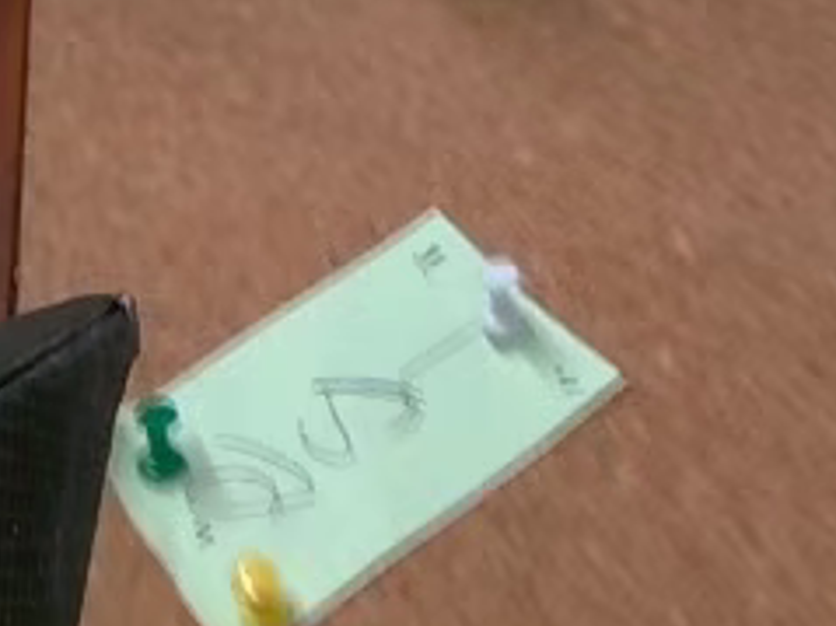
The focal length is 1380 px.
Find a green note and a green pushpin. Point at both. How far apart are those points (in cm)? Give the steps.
Green note: at (355, 421), depth ≈ 22.0 cm
Green pushpin: at (159, 417), depth ≈ 21.3 cm
Gap in the image plane ≈ 3.0 cm
Depth gap = 22.0 - 21.3 = 0.7 cm
Total distance = √(gap in the image plane² + depth gap²) = √(3.0² + 0.7²) = 3.1 cm
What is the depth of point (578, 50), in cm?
28.0
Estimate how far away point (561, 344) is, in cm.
22.8
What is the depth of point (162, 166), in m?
0.265
